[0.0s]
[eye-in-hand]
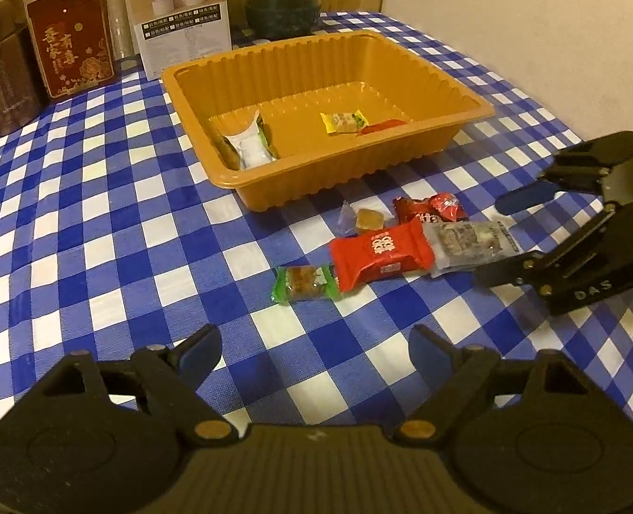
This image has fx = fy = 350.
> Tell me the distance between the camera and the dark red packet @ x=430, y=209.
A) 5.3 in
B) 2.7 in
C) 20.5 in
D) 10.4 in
D) 10.4 in
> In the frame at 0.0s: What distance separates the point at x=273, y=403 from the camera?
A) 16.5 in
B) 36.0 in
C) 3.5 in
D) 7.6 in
D) 7.6 in
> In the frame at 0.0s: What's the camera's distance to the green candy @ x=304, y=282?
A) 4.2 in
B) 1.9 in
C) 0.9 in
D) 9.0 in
D) 9.0 in
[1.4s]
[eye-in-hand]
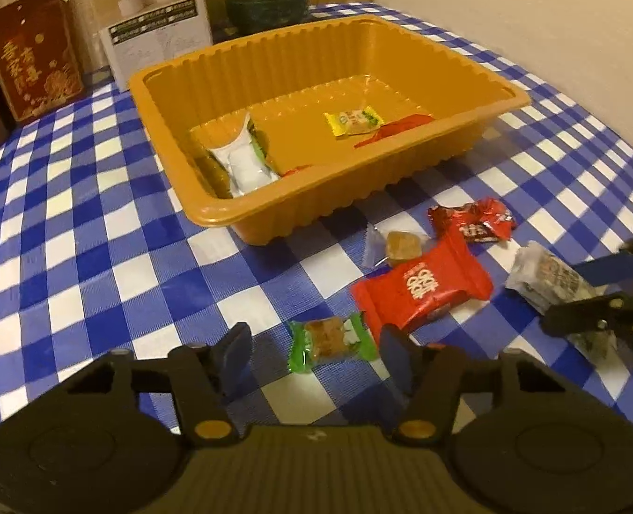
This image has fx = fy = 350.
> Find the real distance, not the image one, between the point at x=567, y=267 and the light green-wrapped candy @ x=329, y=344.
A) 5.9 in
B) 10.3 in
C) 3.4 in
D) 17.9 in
A) 5.9 in
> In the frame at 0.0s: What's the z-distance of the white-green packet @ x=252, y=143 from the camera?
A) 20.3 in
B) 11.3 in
B) 11.3 in
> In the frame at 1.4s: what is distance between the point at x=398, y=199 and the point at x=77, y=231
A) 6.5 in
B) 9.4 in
B) 9.4 in
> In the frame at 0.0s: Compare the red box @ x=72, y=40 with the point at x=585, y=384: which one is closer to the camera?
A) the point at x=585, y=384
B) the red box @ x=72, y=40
A) the point at x=585, y=384
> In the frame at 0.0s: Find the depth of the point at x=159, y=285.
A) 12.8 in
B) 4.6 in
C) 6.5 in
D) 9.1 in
D) 9.1 in
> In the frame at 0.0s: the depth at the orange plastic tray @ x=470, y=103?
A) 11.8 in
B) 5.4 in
A) 11.8 in
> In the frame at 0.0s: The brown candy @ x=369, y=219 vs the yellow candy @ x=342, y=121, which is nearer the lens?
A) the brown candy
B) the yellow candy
A) the brown candy
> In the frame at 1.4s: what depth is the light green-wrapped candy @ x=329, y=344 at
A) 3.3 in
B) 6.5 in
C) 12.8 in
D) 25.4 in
B) 6.5 in
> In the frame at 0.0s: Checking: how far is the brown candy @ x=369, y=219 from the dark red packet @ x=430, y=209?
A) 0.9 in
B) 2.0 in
B) 2.0 in
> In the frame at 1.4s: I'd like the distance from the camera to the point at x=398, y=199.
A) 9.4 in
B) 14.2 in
A) 9.4 in
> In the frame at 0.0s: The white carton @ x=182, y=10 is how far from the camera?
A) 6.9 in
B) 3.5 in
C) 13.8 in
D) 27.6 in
C) 13.8 in
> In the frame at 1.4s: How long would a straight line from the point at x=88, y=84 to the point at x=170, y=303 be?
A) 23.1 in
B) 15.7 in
B) 15.7 in
